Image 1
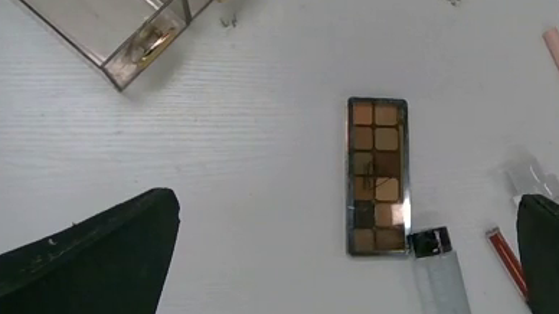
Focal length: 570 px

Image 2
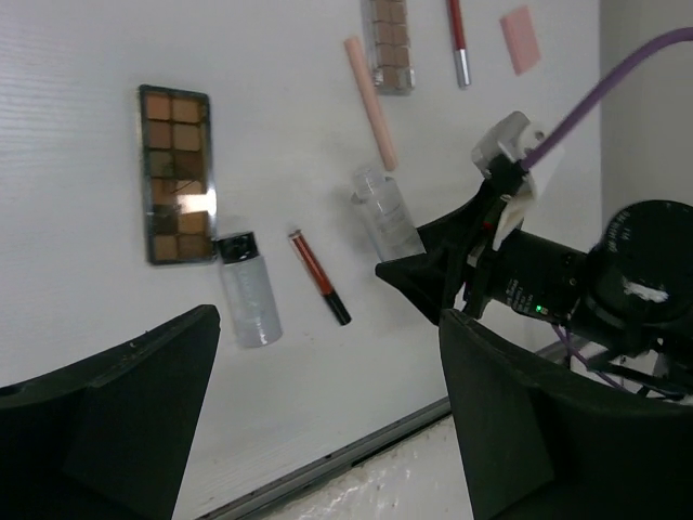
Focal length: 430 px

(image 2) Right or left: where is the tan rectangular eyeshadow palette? Left.
